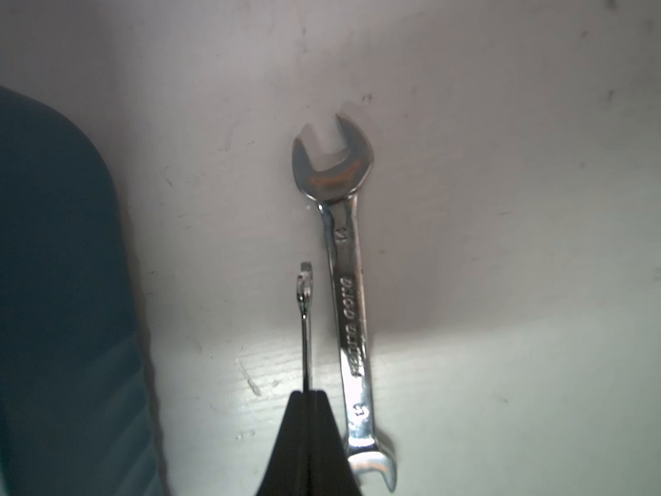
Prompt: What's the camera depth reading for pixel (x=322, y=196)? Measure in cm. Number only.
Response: 10.5

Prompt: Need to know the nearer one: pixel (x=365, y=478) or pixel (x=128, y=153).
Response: pixel (x=128, y=153)

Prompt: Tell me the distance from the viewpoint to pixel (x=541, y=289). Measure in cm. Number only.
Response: 11.5

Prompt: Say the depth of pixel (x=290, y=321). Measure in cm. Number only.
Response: 11.8

